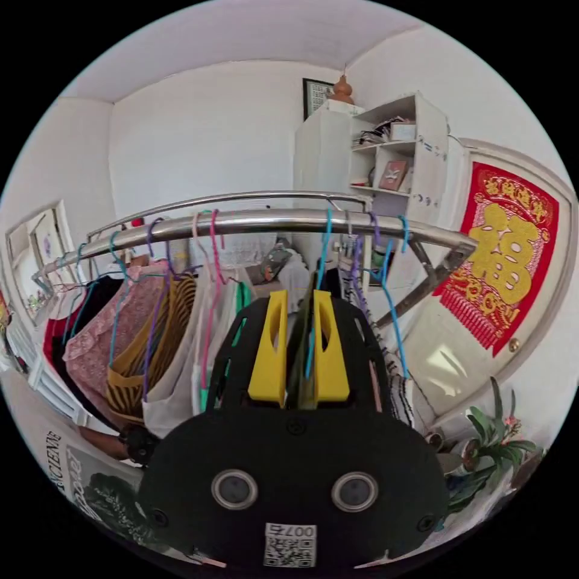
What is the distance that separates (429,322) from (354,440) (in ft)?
4.428

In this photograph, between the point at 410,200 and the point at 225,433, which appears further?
the point at 410,200

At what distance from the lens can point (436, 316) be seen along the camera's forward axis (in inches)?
35.23

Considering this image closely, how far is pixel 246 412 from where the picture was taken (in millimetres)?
48

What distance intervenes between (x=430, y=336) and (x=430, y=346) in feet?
0.263

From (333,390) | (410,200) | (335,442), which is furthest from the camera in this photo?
(410,200)

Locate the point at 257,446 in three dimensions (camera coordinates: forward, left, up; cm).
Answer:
(3.9, 1.0, -4.6)

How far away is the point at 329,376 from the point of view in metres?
0.064

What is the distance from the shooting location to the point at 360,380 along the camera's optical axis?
0.200ft

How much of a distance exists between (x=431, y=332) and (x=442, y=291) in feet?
1.045

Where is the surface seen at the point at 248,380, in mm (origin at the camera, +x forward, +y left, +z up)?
(63, 17, -35)

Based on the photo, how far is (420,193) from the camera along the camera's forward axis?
2.051 feet

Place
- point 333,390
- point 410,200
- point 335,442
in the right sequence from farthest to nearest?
point 410,200, point 333,390, point 335,442

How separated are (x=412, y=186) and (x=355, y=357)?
97.5 cm

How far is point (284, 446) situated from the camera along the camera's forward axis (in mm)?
39

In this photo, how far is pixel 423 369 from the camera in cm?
101.5

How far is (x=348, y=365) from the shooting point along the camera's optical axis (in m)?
0.067

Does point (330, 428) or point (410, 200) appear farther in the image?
point (410, 200)

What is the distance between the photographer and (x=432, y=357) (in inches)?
36.76

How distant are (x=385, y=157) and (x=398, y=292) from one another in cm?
87.3

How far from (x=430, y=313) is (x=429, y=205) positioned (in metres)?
0.715

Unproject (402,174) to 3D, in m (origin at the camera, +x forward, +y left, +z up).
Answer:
(0.659, -0.615, 0.658)

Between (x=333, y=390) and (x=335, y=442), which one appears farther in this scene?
(x=333, y=390)
